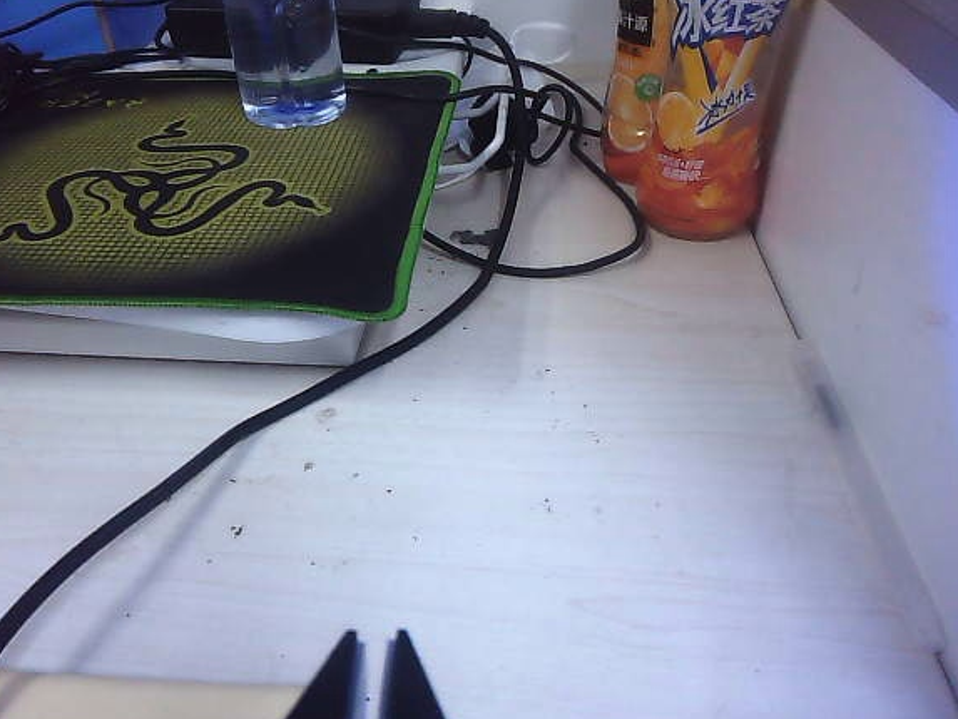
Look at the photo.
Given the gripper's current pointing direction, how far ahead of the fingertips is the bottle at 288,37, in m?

Around 0.338 m forward.

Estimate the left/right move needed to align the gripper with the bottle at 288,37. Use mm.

77 mm left, more or less.

